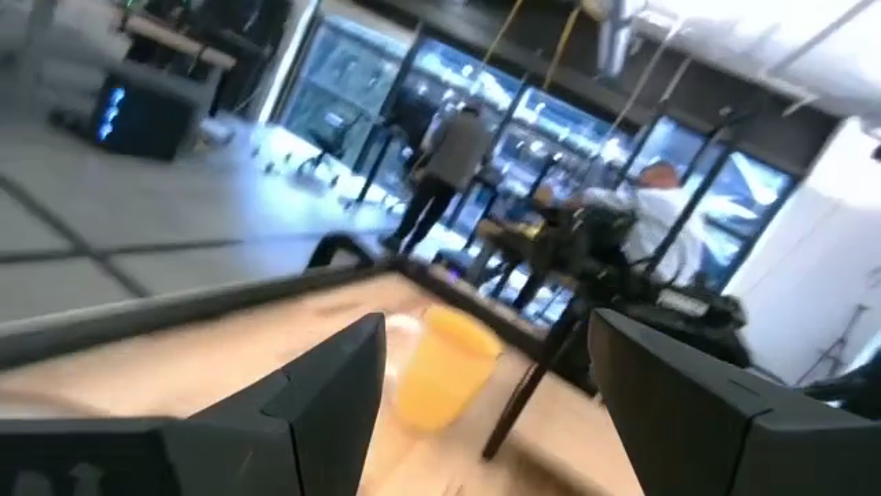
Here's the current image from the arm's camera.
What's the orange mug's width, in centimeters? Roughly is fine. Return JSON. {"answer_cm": 7}
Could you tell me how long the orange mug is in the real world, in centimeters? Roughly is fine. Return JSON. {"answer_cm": 12}
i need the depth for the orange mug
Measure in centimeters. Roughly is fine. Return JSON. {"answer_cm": 40}
